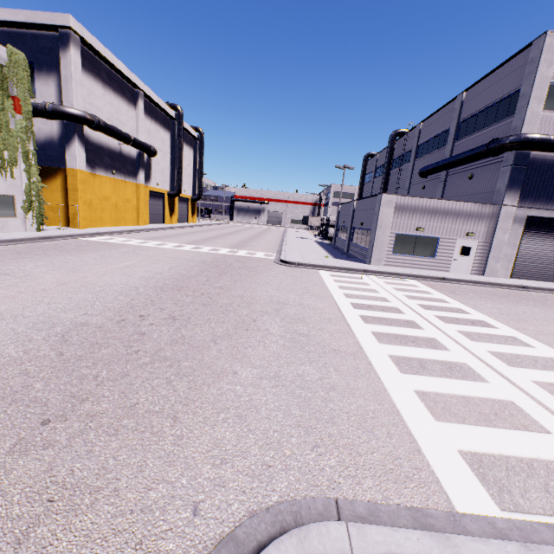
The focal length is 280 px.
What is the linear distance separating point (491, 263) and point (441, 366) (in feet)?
57.4

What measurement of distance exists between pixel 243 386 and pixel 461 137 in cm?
2942

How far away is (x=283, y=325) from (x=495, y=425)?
15.8 feet

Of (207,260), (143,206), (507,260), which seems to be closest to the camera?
(207,260)

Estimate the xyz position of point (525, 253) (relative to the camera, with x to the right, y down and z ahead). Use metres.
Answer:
(17.62, -1.69, 19.61)

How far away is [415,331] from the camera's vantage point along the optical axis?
8.30 metres

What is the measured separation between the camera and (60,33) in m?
21.1

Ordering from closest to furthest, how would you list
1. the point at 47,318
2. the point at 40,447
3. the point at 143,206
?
the point at 40,447 < the point at 47,318 < the point at 143,206

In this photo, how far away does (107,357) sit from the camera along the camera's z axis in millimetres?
5328

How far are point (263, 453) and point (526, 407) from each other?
4.99 metres

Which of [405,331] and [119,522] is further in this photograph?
[405,331]

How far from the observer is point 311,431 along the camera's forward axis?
3980mm

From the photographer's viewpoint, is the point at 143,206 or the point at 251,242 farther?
the point at 143,206

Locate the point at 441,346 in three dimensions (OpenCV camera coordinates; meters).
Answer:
(4.39, 1.86, 7.41)

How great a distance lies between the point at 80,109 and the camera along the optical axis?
2269cm

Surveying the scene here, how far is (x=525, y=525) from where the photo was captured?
289cm

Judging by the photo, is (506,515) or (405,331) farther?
(405,331)

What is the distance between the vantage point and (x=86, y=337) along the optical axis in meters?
6.04

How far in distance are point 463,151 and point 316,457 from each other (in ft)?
86.9

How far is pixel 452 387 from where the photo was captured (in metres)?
5.49

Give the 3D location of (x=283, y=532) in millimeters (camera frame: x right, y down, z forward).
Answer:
(61, 2402, 2602)

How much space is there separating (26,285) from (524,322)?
57.5ft

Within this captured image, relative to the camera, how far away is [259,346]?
639 cm
